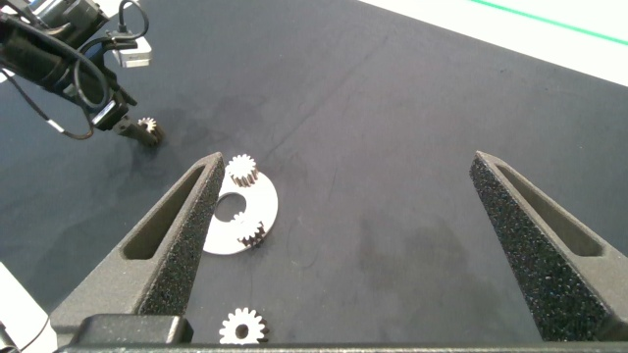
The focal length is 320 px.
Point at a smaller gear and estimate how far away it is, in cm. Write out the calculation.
Pixel: (245, 329)
Edges: (224, 326), (266, 326)
Size in pixels = 266 − 224 = 42 px
Actual size ≈ 4.9 cm
Distance = focal length × actual size ÷ size in pixels = 320 × 4.9 ÷ 42 = 37.3 cm
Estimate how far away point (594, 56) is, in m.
0.592
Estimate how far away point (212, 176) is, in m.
0.112
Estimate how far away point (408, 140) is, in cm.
50.9
